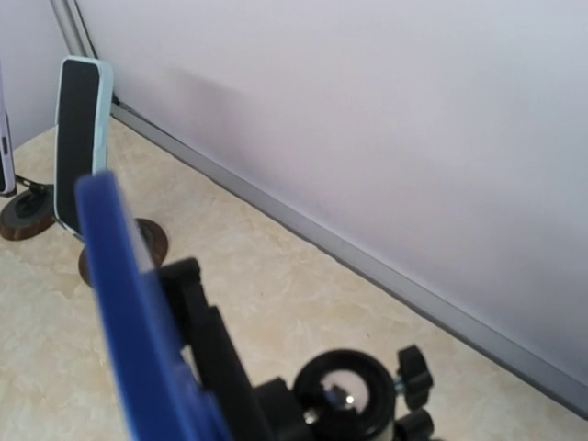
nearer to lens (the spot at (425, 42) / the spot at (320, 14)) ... spot at (425, 42)
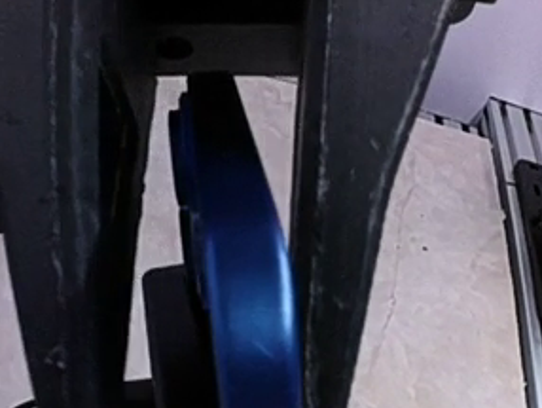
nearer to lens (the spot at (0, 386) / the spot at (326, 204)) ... spot at (326, 204)
